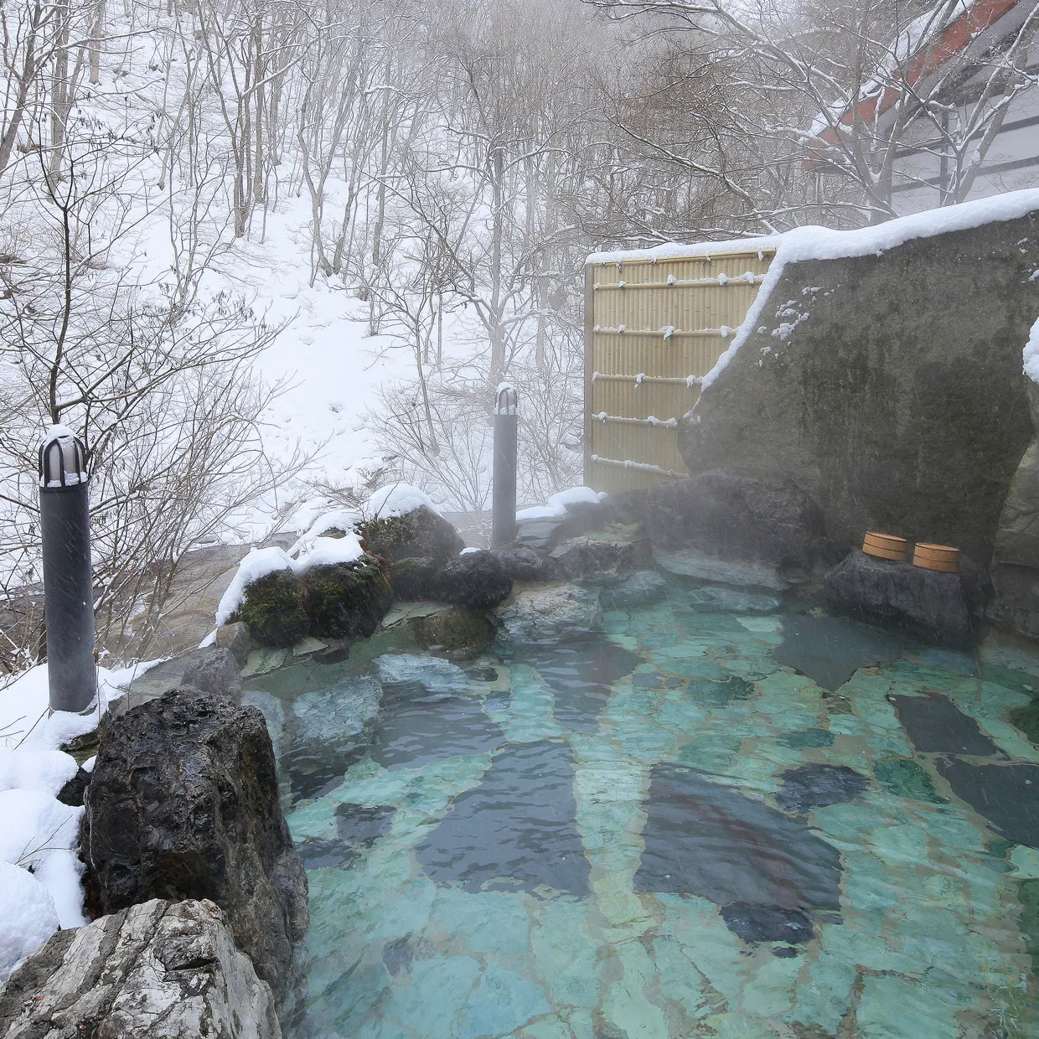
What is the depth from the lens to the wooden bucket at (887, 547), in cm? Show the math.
Edge pixels: (863, 541), (906, 549)
Physical size across the line of sight ~ 32.5 cm
Size in pixels = sqrt((906 - 863)**2 + (549 - 541)**2) = 44 px
Focal length ~ 870 px
Depth = focal length * physical size / size in pixels = 870 * 32.5 / 44 = 642.6 cm
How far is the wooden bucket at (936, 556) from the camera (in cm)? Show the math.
Edge pixels: (914, 554), (958, 560)
Physical size across the line of sight ~ 31.2 cm
Size in pixels = sqrt((958 - 914)**2 + (560 - 554)**2) = 44 px
Depth = focal length * physical size / size in pixels = 870 * 31.2 / 44 = 616.9 cm
